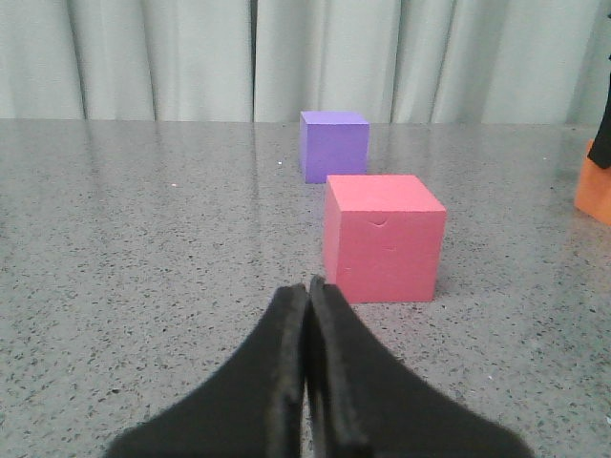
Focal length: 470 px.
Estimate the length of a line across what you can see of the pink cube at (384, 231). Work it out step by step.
Real size ≈ 7.9 cm
Endpoints: (384, 176), (384, 301)
Size in pixels = 301 − 176 = 125 px
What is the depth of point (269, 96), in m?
0.69
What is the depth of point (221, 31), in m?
0.65
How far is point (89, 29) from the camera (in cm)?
64.1
